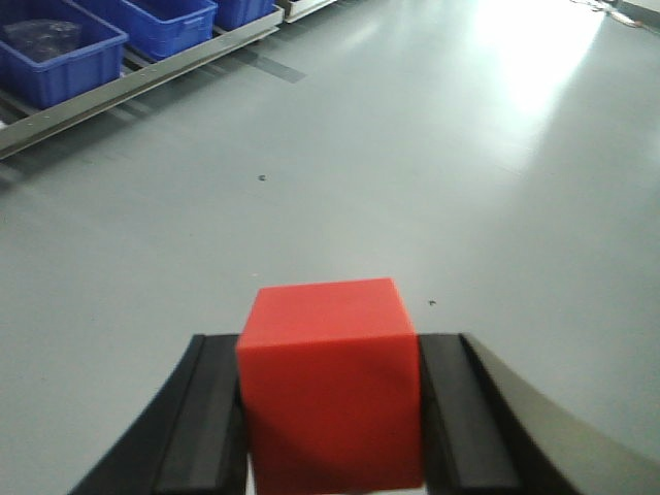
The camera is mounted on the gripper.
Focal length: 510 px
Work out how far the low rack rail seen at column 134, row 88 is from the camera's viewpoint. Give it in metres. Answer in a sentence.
The low rack rail seen at column 134, row 88 lies at roughly 1.750m from the camera.

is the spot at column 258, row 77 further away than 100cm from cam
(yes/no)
Yes

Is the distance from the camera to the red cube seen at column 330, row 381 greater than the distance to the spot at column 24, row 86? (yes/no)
No

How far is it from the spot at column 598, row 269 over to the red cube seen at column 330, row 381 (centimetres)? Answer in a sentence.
In the real scene, the spot at column 598, row 269 and the red cube seen at column 330, row 381 are separated by 182.3cm, point to point.

